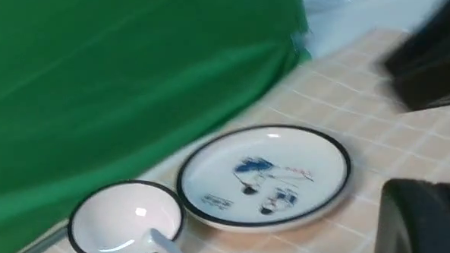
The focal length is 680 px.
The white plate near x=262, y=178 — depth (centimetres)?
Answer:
75.0
